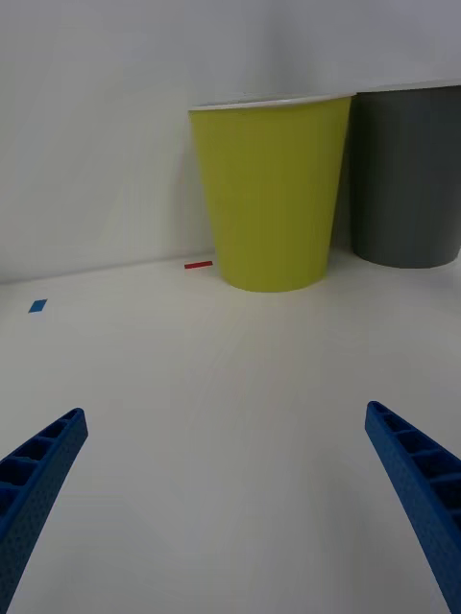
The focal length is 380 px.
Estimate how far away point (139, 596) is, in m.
0.21
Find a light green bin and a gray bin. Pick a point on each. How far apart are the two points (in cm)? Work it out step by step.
Light green bin: pixel (275, 192), depth ~ 43.2 cm
Gray bin: pixel (408, 177), depth ~ 47.2 cm
Difference across the image ~ 17.6 cm
Depth difference = 47.2 - 43.2 = 4.0 cm
Total distance = sqrt(difference across the image**2 + depth difference**2) = sqrt(17.6**2 + 4.0**2) = 18.0 cm
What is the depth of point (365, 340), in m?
0.40
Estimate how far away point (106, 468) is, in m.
0.28
